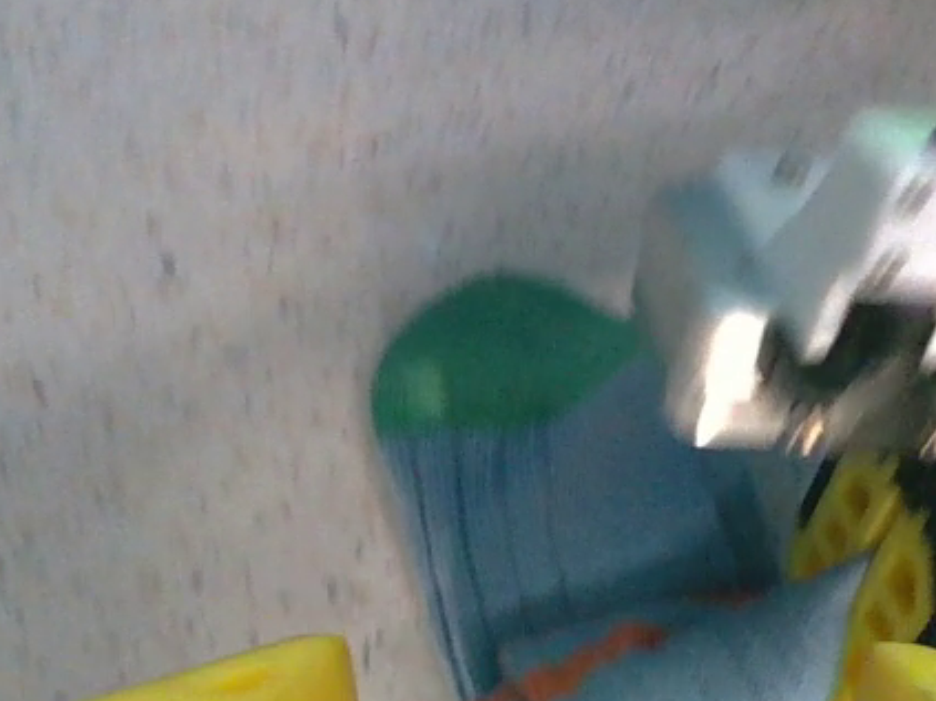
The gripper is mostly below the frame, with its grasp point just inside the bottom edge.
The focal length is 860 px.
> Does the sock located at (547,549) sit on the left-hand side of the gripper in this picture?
Yes.
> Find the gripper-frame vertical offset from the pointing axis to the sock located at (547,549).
5.7 centimetres down.
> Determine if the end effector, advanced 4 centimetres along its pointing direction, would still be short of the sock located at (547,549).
Yes.
